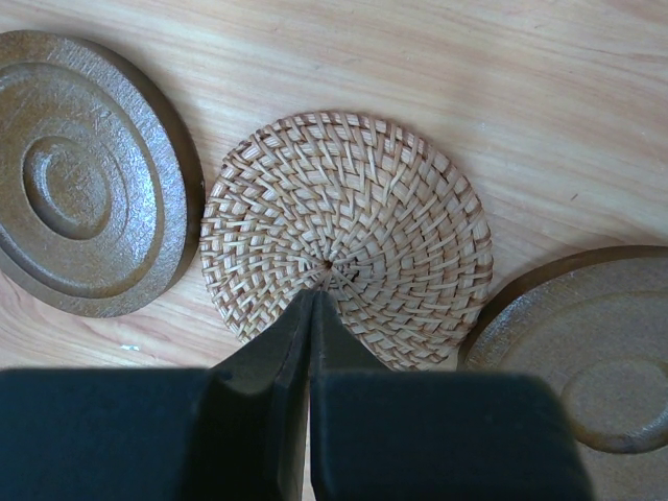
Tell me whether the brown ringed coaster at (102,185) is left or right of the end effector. left
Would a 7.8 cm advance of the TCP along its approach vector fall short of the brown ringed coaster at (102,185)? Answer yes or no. no
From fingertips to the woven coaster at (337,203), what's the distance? 38 mm
